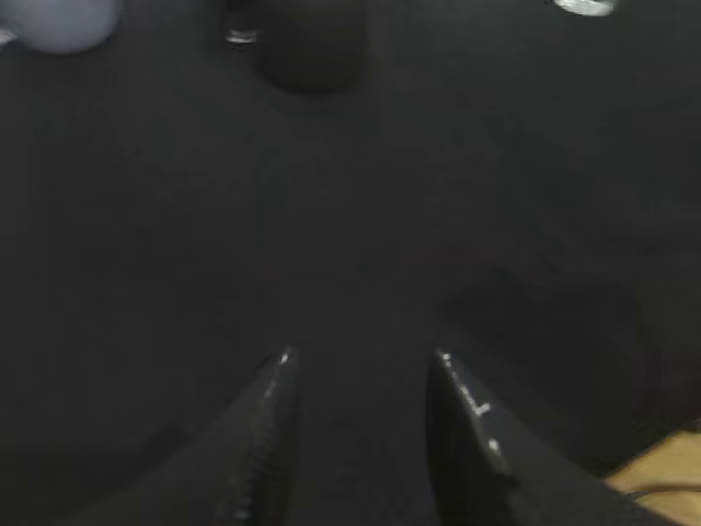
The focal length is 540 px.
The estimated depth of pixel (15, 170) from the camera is 0.346 m.
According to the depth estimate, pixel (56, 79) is 0.398 m from the camera.
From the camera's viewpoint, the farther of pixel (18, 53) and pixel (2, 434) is pixel (18, 53).
